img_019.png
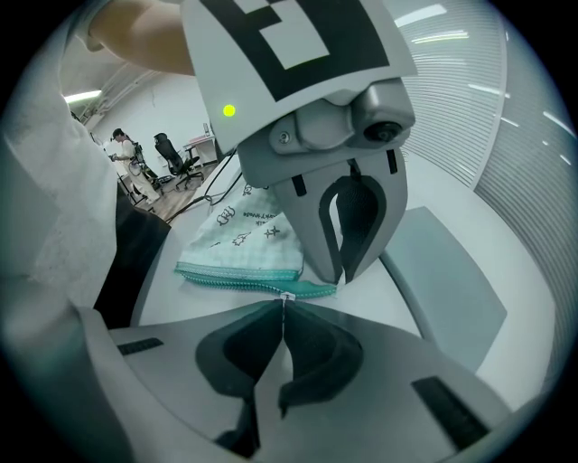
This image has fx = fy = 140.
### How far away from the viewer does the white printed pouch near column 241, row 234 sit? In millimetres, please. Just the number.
151

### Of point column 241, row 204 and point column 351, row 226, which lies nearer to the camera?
point column 351, row 226

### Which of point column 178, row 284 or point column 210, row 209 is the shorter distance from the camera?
point column 178, row 284

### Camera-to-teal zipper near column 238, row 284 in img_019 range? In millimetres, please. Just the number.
121

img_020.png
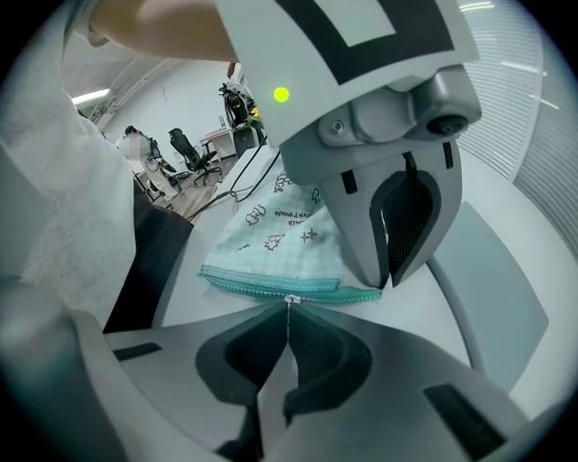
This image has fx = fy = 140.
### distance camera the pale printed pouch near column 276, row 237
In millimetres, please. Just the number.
139

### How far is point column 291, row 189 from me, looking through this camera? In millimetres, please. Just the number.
149

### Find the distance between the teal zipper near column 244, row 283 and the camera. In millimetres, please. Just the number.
122

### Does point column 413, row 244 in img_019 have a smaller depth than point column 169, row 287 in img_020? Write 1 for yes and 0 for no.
1

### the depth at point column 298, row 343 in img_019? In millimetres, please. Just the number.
64

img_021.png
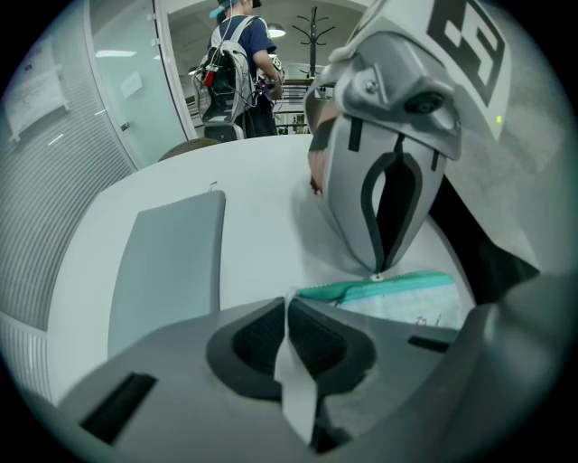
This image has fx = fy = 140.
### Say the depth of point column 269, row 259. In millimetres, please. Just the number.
123

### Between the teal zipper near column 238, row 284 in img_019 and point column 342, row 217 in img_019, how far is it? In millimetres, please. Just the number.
122

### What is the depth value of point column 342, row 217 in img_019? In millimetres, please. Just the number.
131

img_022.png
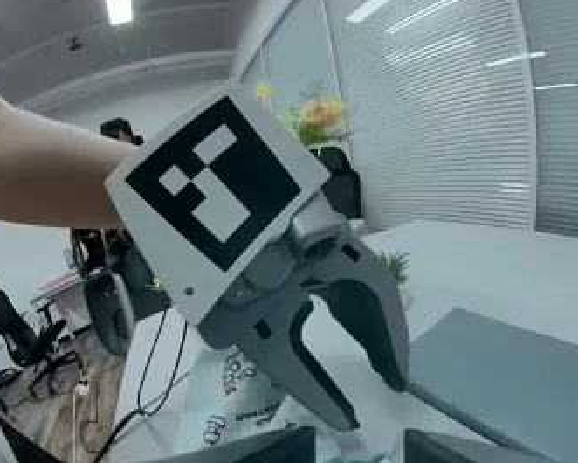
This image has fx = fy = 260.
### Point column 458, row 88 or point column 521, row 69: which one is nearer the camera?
point column 521, row 69

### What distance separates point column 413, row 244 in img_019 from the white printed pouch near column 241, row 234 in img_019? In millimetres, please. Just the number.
201

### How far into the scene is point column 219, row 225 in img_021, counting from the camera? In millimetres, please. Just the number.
134

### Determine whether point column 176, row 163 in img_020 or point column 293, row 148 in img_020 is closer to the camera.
point column 293, row 148 in img_020

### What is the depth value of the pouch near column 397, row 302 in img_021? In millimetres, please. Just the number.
80

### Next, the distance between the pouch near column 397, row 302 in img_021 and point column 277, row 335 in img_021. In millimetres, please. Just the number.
91

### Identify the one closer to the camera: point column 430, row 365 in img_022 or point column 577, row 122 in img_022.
point column 430, row 365 in img_022

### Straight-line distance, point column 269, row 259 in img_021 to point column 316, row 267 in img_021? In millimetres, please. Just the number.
43

